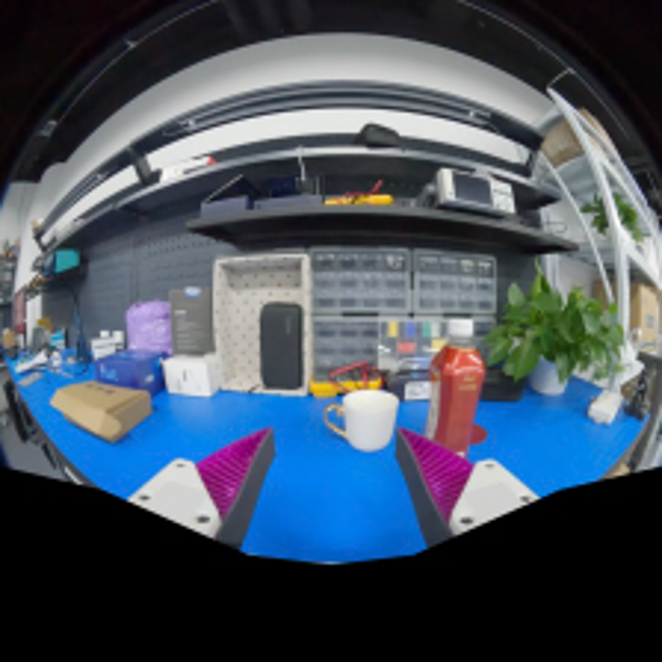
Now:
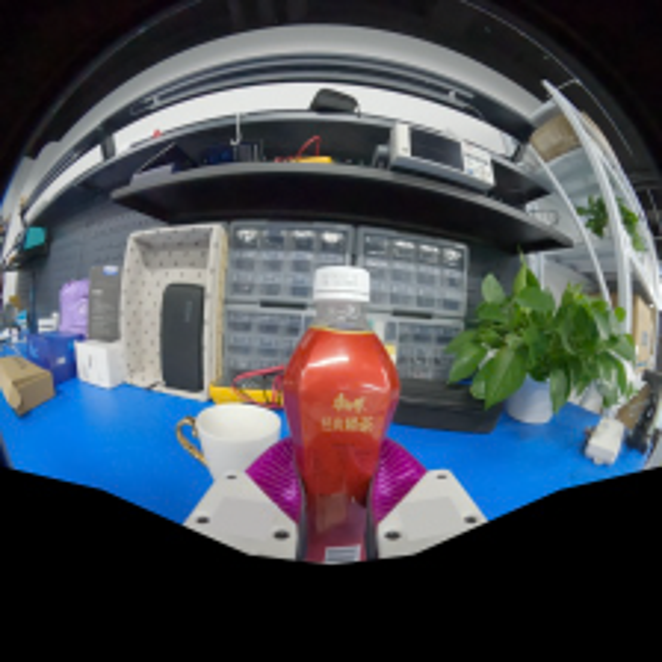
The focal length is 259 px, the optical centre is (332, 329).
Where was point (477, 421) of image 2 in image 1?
[509, 392]
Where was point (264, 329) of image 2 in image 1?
[345, 334]
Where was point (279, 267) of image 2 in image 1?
[355, 284]
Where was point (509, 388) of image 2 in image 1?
[529, 367]
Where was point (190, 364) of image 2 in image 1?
[291, 368]
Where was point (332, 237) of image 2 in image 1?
[394, 259]
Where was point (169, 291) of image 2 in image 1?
[267, 309]
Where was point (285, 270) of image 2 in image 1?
[360, 287]
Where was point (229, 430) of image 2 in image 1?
[358, 409]
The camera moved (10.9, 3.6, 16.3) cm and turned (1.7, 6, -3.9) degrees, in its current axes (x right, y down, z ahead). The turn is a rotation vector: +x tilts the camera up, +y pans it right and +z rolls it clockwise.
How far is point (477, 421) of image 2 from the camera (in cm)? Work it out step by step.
In image 1: (509, 392)
Lens distortion: too large to triangulate
Estimated depth ≈ 38.9 cm
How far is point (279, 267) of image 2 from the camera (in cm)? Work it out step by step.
In image 1: (355, 284)
Lens distortion: small
With the camera's turn undone = (355, 284) rotated by (-1.7, -6, 3.9) degrees = (331, 293)
Parallax in x = 331 − 279 = 52 px
Pixels from centre = 331 − 332 = -1 px
Depth = (focal length × move right − pixels from centre × move ahead) / parallax = (259 × 10.9 − (-1) × 16.3) / 52 = (2823.1 − (-16.3)) / 52 = 2839.4 / 52 = 54.6 cm
